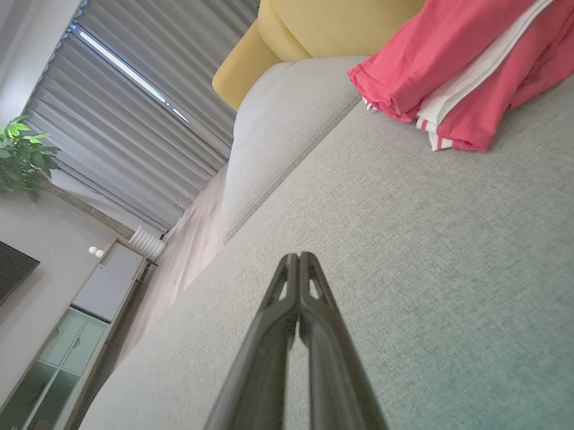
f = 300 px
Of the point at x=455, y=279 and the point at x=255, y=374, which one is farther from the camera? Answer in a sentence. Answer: As for the point at x=255, y=374 and the point at x=455, y=279, the farther away is the point at x=455, y=279.
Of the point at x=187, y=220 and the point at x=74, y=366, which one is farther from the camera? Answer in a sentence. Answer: As for the point at x=74, y=366 and the point at x=187, y=220, the farther away is the point at x=187, y=220.
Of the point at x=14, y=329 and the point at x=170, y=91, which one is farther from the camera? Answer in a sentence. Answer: As for the point at x=170, y=91 and the point at x=14, y=329, the farther away is the point at x=170, y=91.
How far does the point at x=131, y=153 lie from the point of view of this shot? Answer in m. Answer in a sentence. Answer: From the lens, the point at x=131, y=153 is about 3.68 m away.
